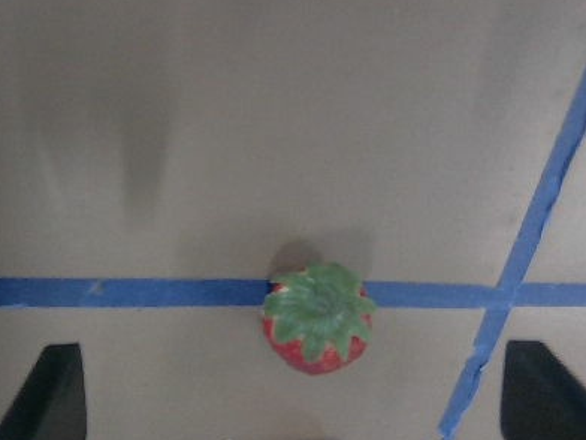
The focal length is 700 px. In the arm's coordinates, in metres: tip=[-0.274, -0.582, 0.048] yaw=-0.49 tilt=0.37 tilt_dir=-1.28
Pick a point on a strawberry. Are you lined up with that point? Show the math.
Strawberry: at (316, 313)
Where the gripper would land: (236, 249)
Offset right in the picture ~ 0.016 m
Offset up in the picture ~ -0.009 m
Picture right, in the arm's axes = (cos(yaw), sin(yaw)) = (cos(-0.49), sin(-0.49)) = (0.882, -0.471)
Picture up, in the arm's axes = (-sin(yaw), cos(yaw)) = (0.471, 0.882)
Move = offset right * picture right + offset up * picture up = 0.016 * (0.882, -0.471) + (-0.009) * (0.471, 0.882) = (0.010, -0.015) m
Goal = tip + move = (-0.274, -0.582) + (0.010, -0.015) = (-0.264, -0.597) m
Length of the move = sqrt(0.010**2 + (-0.015)**2) = 0.018 m
Lined up (within 0.02 m)? 0.018 < 0.02, so yes
